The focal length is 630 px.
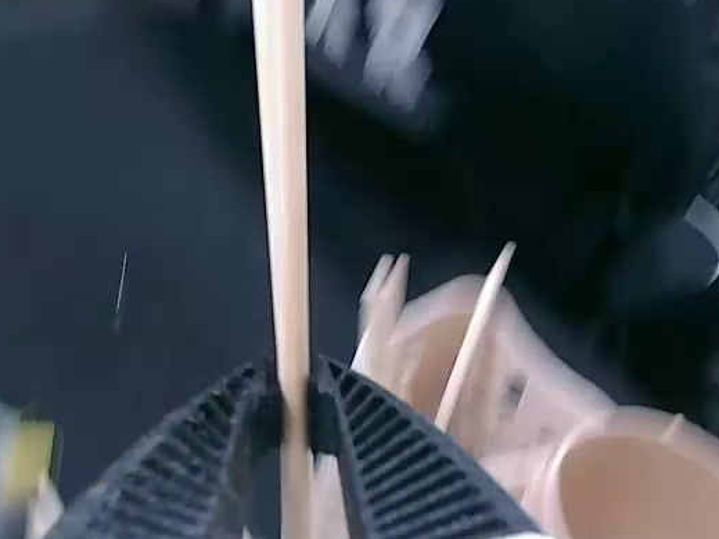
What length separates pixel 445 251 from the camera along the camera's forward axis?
0.496 metres

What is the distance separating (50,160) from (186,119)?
0.114 m

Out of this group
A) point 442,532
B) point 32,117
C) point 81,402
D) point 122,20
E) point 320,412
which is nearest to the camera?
point 442,532

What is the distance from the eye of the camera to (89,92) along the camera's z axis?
50.9cm

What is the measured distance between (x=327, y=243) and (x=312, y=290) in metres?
0.049

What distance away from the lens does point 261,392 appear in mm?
117

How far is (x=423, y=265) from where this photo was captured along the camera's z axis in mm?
481

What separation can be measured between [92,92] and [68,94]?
0.061 feet

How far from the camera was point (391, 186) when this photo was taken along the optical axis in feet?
1.741

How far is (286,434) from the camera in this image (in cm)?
12.8

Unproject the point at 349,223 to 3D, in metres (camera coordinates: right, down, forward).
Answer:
(-0.008, -0.036, 0.488)

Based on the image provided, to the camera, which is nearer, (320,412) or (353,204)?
(320,412)

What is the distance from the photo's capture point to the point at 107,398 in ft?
1.133

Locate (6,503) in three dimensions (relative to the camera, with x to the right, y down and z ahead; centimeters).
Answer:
(-17.1, 11.3, 29.8)

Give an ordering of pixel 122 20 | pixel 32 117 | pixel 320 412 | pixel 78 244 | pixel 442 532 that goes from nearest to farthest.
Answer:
pixel 442 532 < pixel 320 412 < pixel 78 244 < pixel 32 117 < pixel 122 20

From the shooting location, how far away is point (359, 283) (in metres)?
0.451

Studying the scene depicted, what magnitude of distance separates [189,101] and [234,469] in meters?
0.484

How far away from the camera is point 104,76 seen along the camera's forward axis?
52.7 centimetres

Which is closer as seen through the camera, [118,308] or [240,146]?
[118,308]

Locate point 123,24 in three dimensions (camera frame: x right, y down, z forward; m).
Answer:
(-0.221, -0.230, 0.584)

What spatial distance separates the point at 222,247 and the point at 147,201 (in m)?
0.066

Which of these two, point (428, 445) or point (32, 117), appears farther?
point (32, 117)

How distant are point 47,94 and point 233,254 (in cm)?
21.3
